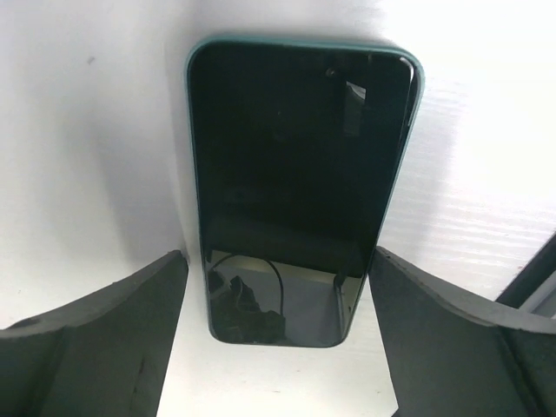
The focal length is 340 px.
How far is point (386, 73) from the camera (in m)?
0.10
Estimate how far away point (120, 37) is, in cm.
9.8
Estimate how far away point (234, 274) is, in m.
0.15
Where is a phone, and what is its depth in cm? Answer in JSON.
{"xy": [301, 123], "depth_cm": 10.8}
